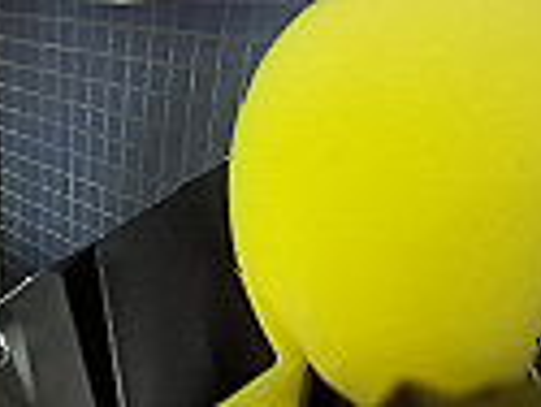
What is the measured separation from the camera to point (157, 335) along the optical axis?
42.3cm

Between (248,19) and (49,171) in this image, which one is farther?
(49,171)

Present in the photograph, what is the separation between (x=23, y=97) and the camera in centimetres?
91.6

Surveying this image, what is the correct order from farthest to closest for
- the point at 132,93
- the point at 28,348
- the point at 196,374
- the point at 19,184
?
the point at 19,184
the point at 132,93
the point at 28,348
the point at 196,374

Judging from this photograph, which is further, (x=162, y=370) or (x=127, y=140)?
(x=127, y=140)

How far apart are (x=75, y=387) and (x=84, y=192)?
51.9cm

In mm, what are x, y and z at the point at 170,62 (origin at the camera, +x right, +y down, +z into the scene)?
(-173, -246, 671)

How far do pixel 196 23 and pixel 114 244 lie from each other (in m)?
0.383

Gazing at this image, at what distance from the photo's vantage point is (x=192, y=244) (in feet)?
1.135

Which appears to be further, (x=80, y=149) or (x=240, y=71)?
(x=80, y=149)

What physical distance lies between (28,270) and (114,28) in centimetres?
70.2

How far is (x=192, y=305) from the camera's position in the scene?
393mm

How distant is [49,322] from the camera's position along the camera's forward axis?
47.0 cm

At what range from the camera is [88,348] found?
1.450 ft

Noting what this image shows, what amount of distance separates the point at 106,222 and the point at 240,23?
1.713 feet

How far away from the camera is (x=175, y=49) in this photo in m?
0.660

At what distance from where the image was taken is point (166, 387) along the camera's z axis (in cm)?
41.8

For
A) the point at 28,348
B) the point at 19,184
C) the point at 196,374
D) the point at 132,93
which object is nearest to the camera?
the point at 196,374

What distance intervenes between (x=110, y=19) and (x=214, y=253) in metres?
0.608

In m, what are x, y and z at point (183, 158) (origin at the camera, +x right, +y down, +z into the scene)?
(-0.157, -0.083, 0.699)

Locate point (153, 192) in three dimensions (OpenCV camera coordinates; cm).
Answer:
(-22.9, -2.1, 75.5)

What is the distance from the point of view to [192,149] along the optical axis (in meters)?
0.686

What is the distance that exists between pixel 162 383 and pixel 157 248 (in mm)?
148
